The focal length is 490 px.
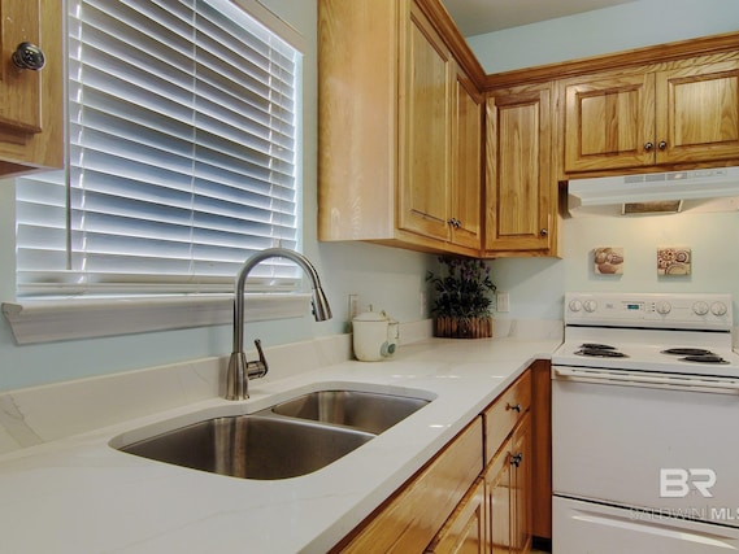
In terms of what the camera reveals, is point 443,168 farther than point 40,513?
Yes

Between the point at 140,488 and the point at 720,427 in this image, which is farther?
the point at 720,427

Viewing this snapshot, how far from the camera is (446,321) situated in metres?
2.76

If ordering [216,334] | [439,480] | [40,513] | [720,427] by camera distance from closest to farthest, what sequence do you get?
[40,513] → [439,480] → [216,334] → [720,427]

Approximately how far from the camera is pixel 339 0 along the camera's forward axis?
5.62 feet

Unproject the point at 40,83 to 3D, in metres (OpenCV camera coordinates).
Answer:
(-0.39, -0.23, 0.59)

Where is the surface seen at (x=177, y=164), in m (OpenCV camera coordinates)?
(-0.48, -0.29, 1.23)

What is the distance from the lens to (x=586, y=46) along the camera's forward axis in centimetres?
268

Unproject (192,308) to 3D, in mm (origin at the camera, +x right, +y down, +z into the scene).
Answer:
(-441, 78, 1218)

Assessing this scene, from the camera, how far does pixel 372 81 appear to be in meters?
1.65

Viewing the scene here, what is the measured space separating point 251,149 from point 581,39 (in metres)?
2.18

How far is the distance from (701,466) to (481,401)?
126 centimetres

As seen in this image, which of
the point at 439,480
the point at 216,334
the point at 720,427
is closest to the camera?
the point at 439,480

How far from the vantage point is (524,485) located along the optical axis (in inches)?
77.6

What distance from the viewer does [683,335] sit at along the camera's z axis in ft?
7.92

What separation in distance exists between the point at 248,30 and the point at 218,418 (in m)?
1.12

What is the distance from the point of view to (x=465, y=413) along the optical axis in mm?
1134

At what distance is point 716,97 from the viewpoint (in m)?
2.18

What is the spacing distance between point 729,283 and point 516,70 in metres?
1.52

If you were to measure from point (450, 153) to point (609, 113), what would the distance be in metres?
0.91

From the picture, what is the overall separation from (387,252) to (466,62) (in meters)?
0.98

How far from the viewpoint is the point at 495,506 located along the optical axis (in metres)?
1.48

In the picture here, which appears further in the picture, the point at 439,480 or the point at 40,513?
the point at 439,480
